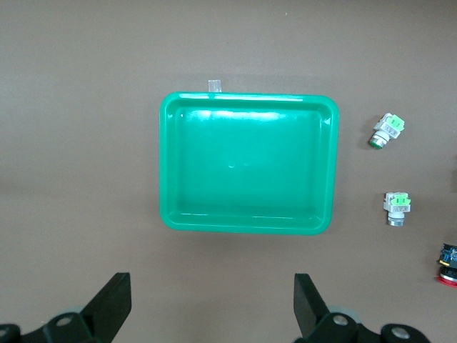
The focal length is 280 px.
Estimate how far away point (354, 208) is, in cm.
55.7
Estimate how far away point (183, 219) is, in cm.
55.2
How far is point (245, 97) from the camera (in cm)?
51.4
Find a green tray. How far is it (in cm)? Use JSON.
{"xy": [246, 171], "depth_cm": 55.2}
